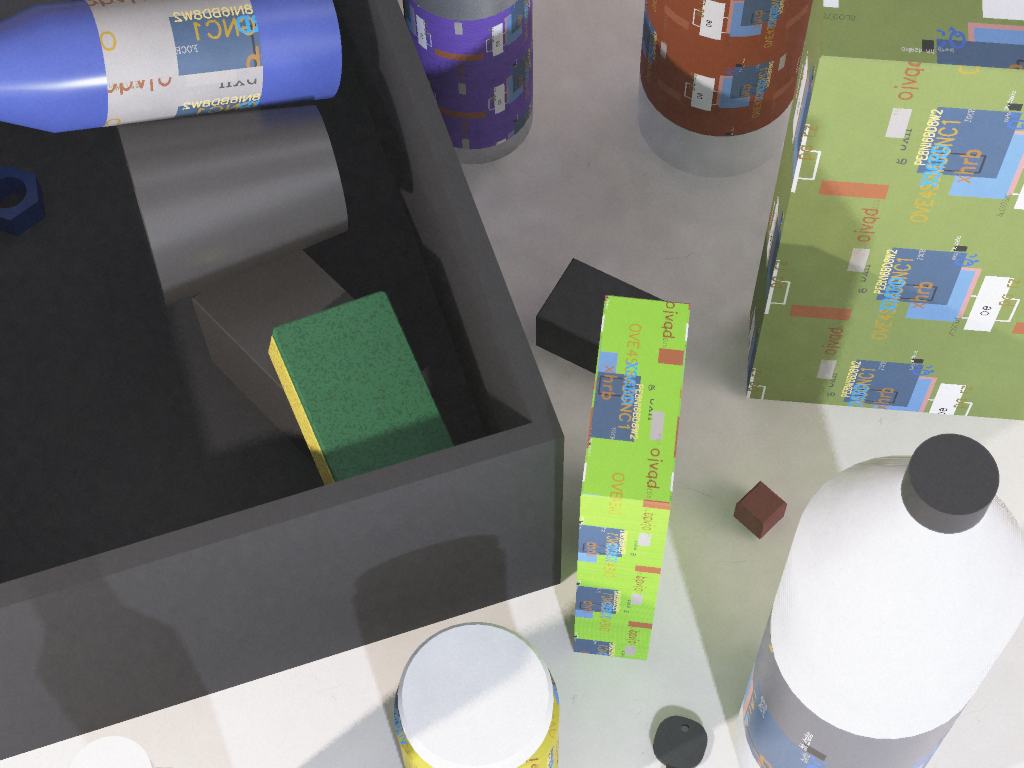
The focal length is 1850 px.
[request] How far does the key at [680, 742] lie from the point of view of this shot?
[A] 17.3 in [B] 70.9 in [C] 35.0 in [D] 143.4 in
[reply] C
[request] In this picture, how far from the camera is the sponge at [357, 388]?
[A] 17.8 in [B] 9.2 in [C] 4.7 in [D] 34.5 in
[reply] D
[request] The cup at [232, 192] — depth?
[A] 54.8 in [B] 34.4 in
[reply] B
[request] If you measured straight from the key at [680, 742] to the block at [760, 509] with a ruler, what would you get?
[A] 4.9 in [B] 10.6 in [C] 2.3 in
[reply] A
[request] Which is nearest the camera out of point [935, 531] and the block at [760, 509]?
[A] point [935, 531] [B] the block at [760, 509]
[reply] A
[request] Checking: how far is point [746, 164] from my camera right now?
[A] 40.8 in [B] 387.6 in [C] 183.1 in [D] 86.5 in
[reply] A
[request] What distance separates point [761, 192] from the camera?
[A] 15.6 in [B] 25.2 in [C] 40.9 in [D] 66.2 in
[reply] C
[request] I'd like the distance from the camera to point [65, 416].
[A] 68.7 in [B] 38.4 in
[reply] B
